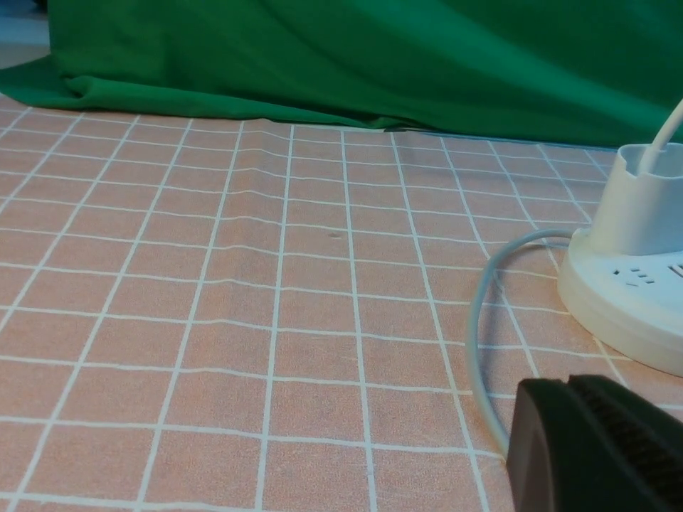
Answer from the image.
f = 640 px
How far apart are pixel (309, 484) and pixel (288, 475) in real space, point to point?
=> That's roughly 0.010m.
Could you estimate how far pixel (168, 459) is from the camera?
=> Maybe 0.273m.
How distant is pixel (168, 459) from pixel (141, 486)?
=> approx 0.017m
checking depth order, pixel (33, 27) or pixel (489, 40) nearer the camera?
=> Pixel (489, 40), I think.
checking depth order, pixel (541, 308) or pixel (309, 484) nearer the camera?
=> The closer one is pixel (309, 484).
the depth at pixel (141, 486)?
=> That's 0.260m.
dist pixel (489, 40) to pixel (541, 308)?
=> My estimate is 0.303m.
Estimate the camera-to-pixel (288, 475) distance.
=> The camera is 0.274m from pixel (288, 475).
